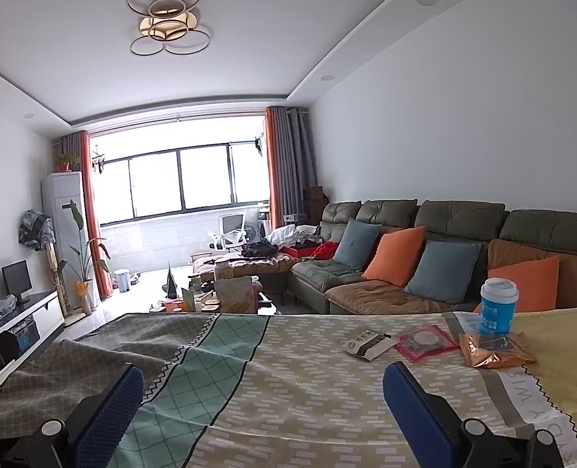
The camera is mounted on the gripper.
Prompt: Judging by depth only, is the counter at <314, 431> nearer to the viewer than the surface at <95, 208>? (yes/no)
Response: yes

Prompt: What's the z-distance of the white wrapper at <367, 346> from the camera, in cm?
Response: 32.9 centimeters

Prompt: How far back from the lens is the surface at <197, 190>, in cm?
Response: 499.0 centimeters

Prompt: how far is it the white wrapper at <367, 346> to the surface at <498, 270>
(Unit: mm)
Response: 1200 millimeters

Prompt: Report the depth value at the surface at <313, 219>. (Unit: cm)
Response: 366.9 centimeters

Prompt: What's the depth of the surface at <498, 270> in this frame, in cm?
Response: 112.4 centimeters

